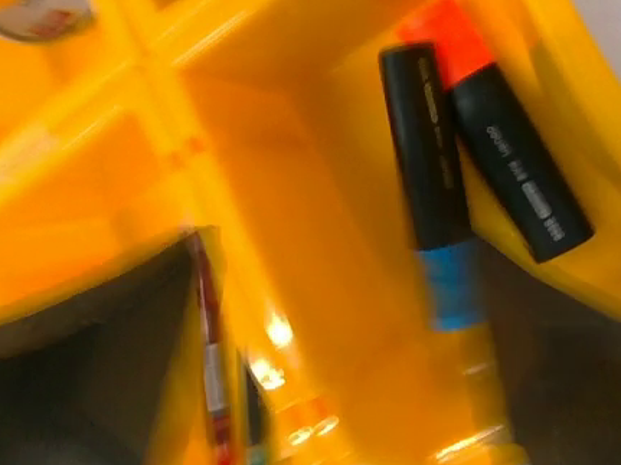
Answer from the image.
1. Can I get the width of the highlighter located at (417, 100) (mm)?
The highlighter located at (417, 100): about 22 millimetres.
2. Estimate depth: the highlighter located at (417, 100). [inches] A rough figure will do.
It's about 8 inches away.
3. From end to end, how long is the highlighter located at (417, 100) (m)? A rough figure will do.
Somewhere around 0.11 metres.
